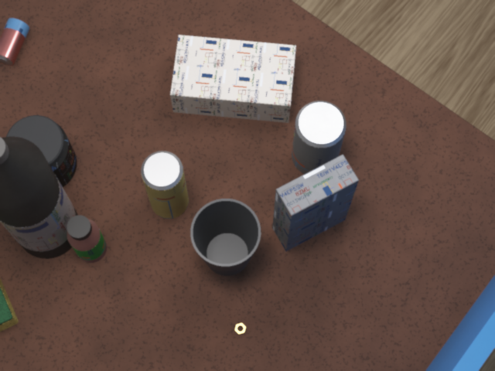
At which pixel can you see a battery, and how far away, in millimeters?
[12, 40], 1372 millimeters

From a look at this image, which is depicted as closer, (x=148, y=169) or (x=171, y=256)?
(x=148, y=169)

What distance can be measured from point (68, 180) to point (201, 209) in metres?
0.23

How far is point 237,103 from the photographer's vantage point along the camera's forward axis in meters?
1.32

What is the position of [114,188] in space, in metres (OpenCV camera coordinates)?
(-0.186, 0.004, 1.333)

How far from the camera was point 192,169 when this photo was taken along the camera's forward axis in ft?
4.40

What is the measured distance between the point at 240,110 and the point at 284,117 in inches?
2.48

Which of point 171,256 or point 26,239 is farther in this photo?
point 171,256

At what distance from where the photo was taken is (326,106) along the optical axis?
4.071 ft

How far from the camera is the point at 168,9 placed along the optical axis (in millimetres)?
1423

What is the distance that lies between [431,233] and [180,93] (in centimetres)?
39.7

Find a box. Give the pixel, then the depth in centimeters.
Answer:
[313,202], 114.7 centimeters

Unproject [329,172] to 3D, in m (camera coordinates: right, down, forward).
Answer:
(0.100, -0.016, 1.159)

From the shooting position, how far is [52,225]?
3.908 ft

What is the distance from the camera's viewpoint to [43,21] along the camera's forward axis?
1417 millimetres

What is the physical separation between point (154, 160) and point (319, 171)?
21.1cm

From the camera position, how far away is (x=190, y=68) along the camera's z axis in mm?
1324

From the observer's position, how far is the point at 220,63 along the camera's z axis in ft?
4.35

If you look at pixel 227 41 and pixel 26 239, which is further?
pixel 227 41
